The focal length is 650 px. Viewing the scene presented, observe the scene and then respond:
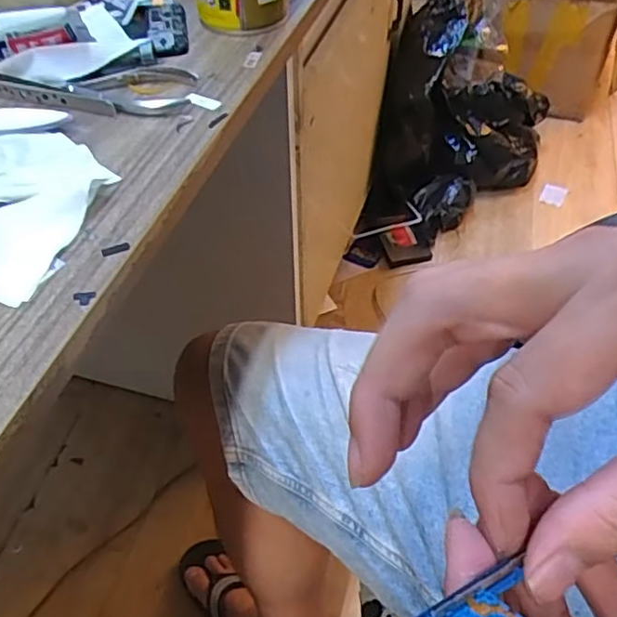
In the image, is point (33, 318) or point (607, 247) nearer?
point (607, 247)

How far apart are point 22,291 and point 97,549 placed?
0.801 m

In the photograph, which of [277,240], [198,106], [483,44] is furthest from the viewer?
[483,44]

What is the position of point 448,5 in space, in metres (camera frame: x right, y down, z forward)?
(0.277, -0.600, 1.304)

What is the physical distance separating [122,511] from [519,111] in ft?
3.849

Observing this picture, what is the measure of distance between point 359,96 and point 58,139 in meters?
1.076

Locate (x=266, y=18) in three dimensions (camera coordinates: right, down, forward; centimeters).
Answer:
(-3.0, -20.2, 45.8)

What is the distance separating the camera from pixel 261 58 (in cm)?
44.1

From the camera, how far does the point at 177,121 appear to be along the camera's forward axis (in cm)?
38.6

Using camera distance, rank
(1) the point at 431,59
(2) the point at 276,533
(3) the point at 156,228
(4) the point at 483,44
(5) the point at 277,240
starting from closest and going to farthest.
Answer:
(3) the point at 156,228
(2) the point at 276,533
(5) the point at 277,240
(1) the point at 431,59
(4) the point at 483,44

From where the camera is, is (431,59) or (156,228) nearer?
(156,228)

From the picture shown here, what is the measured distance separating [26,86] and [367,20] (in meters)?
0.942

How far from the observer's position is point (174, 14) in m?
0.483

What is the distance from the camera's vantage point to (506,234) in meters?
1.485

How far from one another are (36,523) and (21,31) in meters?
0.814

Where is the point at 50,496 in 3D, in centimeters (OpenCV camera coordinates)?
(-41.5, 30.3, 102.4)

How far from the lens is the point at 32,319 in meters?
0.278

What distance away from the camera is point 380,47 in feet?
4.341

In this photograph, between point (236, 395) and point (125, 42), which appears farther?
point (236, 395)

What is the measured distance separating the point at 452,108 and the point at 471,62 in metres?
0.146

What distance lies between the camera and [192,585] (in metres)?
0.909

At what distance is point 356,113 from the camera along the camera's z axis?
54.14 inches

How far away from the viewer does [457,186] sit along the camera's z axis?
1.422 meters
